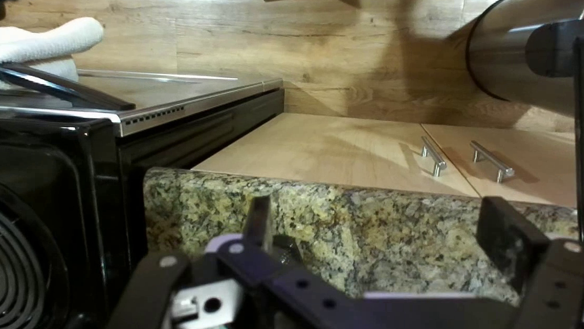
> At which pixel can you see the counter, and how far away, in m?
355,226, 0.41 m
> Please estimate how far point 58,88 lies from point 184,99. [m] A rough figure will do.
Roughly 0.16 m.
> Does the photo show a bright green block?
No.
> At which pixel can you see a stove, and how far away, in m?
15,246, 0.41 m
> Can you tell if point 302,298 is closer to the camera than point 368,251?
Yes.
